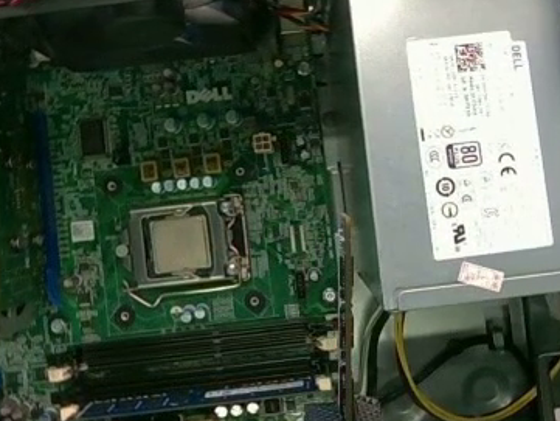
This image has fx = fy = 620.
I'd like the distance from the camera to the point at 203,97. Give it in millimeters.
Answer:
356 mm
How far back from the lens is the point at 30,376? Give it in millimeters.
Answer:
360 mm
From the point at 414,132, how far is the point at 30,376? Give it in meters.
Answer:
0.27 m
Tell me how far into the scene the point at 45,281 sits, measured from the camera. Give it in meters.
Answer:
0.35 m
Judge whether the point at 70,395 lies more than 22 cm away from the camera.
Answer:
yes
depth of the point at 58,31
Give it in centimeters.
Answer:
25 cm
